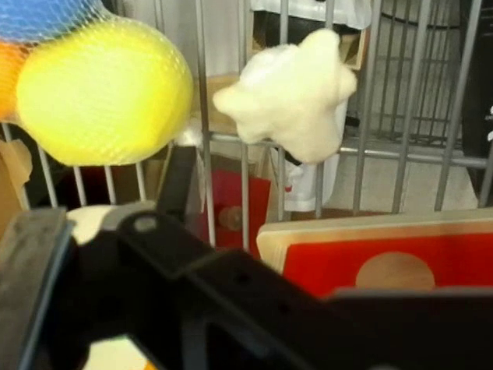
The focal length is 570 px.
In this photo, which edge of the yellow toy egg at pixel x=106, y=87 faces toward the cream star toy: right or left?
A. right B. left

A

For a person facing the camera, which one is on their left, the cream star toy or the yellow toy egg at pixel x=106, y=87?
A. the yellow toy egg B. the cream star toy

B

